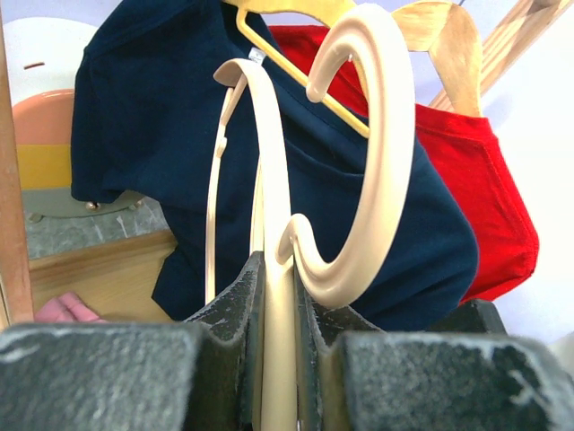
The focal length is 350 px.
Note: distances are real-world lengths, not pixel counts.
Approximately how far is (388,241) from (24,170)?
523 mm

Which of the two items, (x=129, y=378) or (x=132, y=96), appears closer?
(x=129, y=378)

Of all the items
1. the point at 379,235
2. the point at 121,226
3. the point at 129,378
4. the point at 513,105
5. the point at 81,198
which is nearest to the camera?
the point at 129,378

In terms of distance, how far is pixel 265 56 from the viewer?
288 mm

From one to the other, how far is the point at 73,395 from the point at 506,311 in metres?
0.89

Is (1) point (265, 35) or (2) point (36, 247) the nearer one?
(1) point (265, 35)

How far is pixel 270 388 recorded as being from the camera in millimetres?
101

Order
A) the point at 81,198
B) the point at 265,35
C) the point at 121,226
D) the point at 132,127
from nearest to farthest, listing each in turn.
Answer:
the point at 265,35, the point at 132,127, the point at 81,198, the point at 121,226

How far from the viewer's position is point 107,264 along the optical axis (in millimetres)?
532

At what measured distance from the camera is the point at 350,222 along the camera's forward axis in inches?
10.91

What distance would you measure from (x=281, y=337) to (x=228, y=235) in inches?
11.39

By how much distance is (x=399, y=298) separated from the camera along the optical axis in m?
0.29

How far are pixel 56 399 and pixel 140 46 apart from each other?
376mm

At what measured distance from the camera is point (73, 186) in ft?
1.51

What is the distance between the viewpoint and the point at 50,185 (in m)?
0.48

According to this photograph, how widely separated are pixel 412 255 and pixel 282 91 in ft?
0.55

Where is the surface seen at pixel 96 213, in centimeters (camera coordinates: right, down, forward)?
(-31.5, -0.8, 57.9)

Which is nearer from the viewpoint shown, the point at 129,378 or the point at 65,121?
the point at 129,378

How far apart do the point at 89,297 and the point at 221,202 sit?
0.950 feet

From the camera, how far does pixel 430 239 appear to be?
0.26 metres

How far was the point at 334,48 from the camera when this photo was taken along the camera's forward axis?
8.4cm

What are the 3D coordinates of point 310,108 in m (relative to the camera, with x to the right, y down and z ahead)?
(0.020, -0.087, 0.280)

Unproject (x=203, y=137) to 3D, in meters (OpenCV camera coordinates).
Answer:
(-0.081, -0.078, 0.344)
